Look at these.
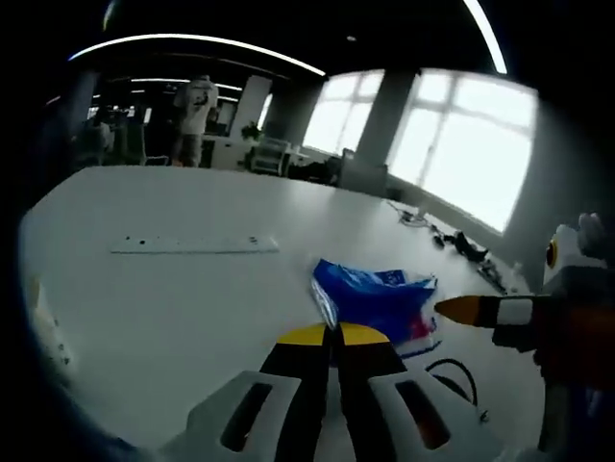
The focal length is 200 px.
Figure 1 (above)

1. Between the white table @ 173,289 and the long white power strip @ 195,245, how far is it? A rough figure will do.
0.10 m.
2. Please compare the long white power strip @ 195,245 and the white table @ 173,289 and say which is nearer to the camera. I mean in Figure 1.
The white table.
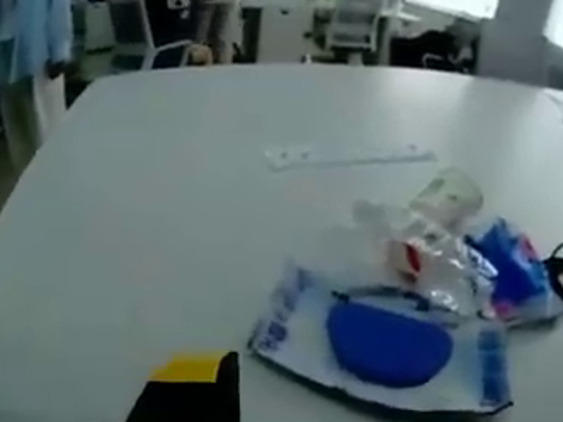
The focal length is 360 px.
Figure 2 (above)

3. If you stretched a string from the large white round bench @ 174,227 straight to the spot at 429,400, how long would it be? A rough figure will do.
0.33 m.
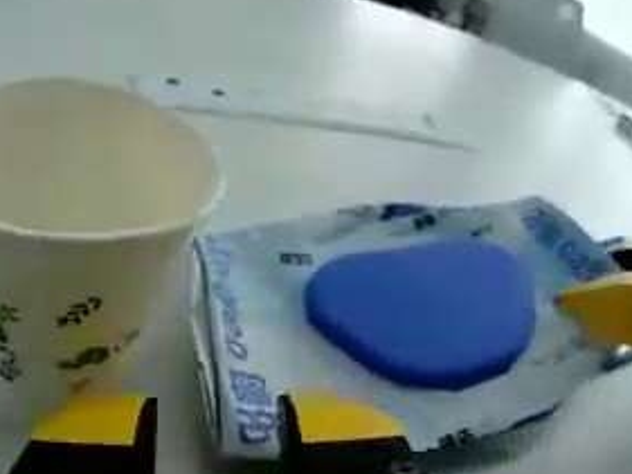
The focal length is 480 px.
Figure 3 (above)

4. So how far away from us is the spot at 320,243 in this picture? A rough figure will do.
0.21 m.
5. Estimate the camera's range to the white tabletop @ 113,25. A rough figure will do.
0.38 m.
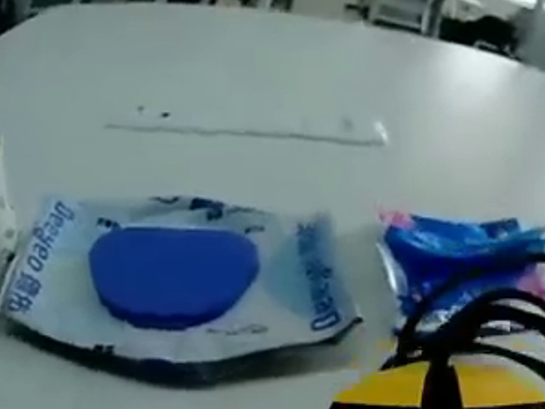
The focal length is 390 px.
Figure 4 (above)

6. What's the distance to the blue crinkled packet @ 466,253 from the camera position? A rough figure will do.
0.23 m.
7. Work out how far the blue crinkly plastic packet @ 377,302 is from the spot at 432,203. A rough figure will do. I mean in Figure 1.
2.31 m.
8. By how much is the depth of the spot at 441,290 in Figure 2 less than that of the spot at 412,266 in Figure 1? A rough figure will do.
0.15 m.
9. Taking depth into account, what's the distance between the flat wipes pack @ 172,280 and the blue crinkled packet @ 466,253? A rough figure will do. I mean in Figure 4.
0.18 m.
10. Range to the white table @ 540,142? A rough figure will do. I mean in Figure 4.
0.45 m.
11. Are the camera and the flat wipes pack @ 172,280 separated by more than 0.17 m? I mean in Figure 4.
Yes.
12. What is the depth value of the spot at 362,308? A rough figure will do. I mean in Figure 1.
0.13 m.
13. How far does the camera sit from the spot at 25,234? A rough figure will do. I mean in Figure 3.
0.07 m.
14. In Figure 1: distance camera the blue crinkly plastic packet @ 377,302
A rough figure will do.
0.13 m.
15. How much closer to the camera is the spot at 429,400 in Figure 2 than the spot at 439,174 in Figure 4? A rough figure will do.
0.12 m.
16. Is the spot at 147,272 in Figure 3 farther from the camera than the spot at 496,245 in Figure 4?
No.
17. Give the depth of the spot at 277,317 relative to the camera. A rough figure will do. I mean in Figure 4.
0.20 m.
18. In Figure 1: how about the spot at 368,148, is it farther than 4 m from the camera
No.
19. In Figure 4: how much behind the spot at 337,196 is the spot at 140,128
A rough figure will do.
0.06 m.
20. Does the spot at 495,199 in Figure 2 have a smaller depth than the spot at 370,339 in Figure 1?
No.
